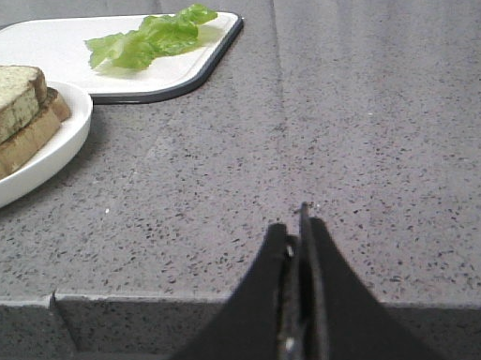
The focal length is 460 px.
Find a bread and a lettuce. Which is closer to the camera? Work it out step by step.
Bread: pixel (13, 153), depth ≈ 29.0 cm
Lettuce: pixel (161, 36), depth ≈ 46.4 cm
Depths: 29.0 < 46.4
Closer to the camera: bread
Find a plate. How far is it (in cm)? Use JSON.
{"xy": [61, 148], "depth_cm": 28.0}
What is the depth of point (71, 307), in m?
0.206
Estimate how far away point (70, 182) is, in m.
0.284
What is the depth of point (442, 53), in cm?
42.2
